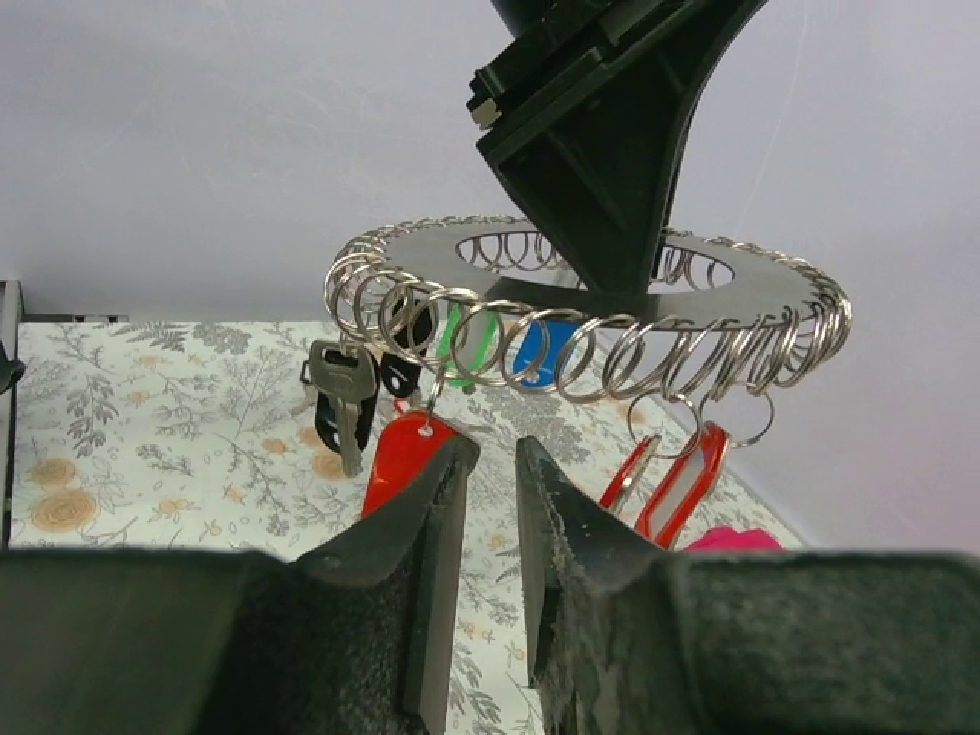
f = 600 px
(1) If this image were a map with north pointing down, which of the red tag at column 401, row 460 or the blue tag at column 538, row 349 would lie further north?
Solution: The red tag.
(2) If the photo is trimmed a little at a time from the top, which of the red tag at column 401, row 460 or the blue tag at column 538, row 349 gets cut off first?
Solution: The blue tag.
